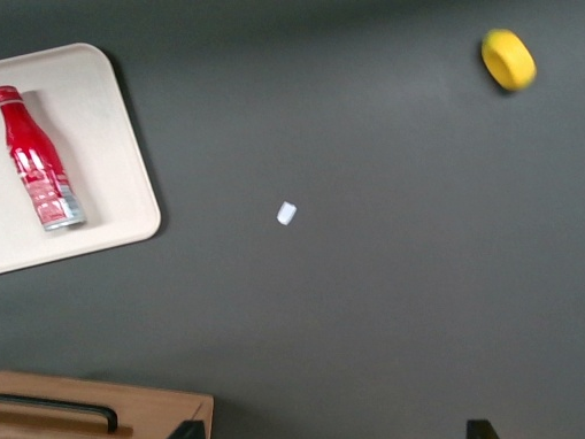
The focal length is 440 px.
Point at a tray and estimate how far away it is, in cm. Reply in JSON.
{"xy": [107, 161], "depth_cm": 62.8}
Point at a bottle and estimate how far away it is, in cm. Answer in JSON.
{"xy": [38, 159], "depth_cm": 58.9}
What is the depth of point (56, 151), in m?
0.619
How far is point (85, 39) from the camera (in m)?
0.595
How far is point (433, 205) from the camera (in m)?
0.678
